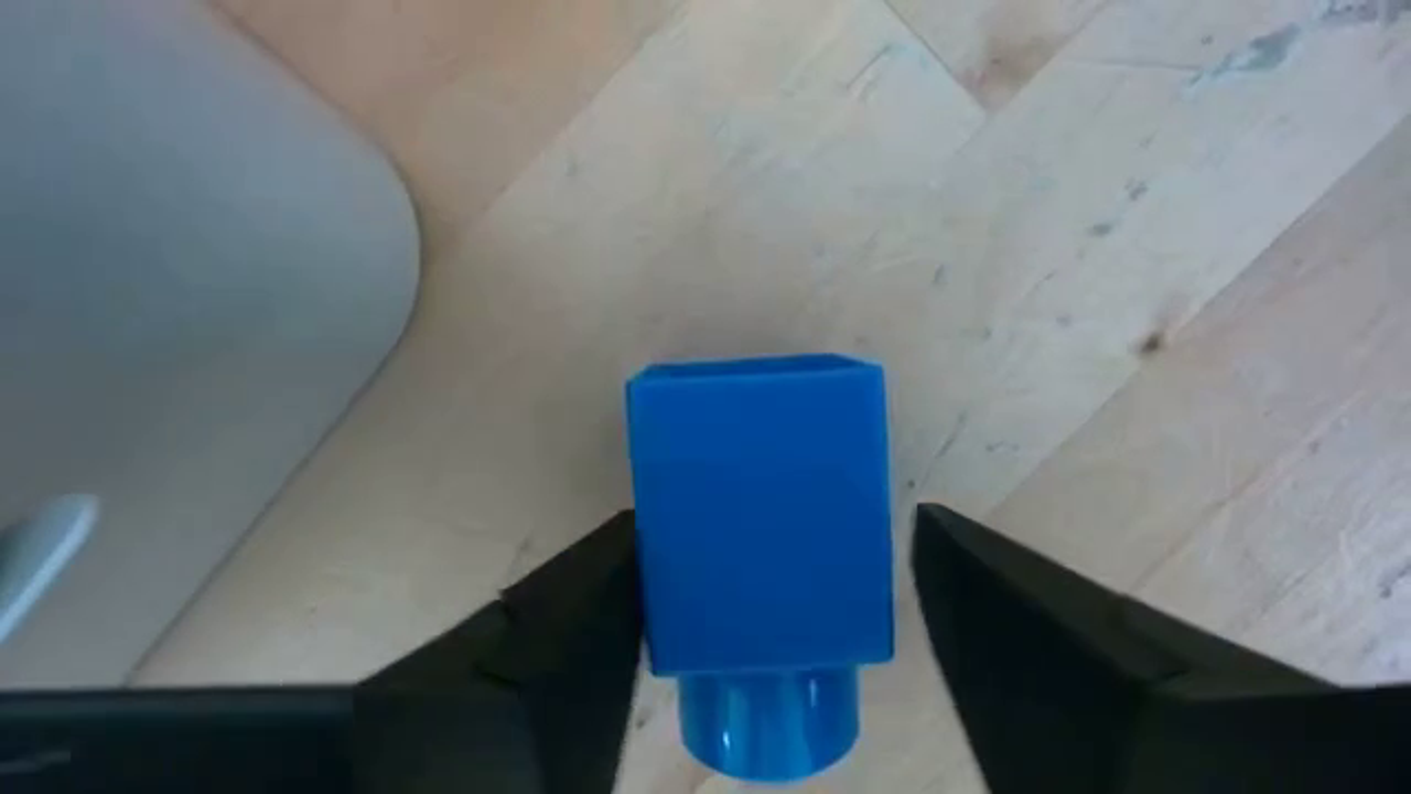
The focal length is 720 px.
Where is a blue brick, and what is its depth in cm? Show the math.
Pixel: (759, 519)
Endpoints: (643, 577), (894, 564)
Span in the image = √((894 - 643)² + (577 - 564)²) = 251 px
Actual span ≈ 3.0 cm
Distance from the camera = focal length × actual span / span in the image = 720 × 3.0 / 251 = 8.6 cm
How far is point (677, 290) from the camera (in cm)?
11.2
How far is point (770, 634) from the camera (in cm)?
8.7
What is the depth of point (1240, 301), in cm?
11.3
